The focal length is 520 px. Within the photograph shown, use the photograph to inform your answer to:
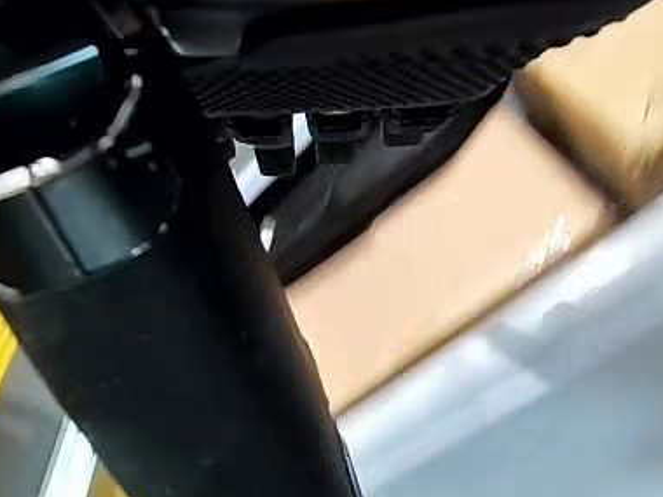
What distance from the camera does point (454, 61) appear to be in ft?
0.19

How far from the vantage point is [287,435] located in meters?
0.07

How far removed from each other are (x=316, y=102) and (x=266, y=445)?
44mm

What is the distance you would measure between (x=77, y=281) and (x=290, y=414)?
33mm

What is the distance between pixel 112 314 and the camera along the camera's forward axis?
0.169ft

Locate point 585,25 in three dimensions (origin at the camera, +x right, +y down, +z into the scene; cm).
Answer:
(2.5, -2.2, 5.6)

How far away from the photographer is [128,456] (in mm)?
61

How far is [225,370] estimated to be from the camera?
0.195 ft

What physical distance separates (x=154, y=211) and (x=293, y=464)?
0.04 m

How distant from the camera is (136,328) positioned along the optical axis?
0.05 m

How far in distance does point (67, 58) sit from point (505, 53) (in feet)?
0.14

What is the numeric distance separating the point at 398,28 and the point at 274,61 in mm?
13

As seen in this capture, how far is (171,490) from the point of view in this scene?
64 millimetres

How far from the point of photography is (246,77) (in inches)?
2.33

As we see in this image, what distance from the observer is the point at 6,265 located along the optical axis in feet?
0.16

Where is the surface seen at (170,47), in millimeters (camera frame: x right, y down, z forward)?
(-16, -19, 52)

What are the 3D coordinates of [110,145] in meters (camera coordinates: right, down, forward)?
(-0.020, -0.009, 0.047)
